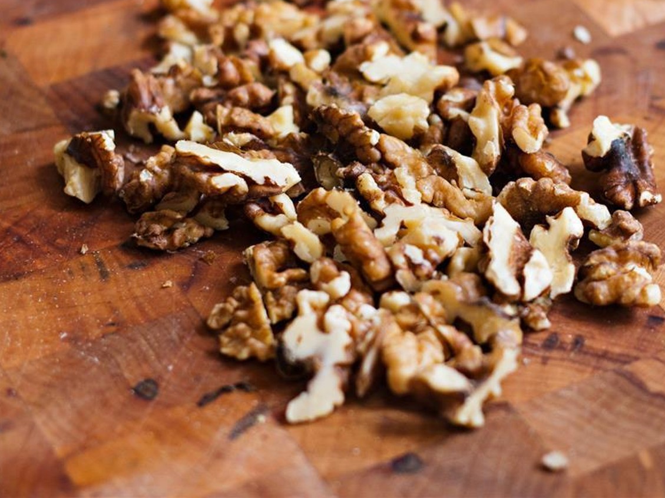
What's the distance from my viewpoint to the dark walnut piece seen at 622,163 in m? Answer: 0.374 m
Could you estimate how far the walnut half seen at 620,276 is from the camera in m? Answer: 0.350 m
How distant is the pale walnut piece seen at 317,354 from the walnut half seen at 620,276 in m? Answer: 0.066 m
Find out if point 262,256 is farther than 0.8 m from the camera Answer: No
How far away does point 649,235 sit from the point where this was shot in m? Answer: 0.370 m
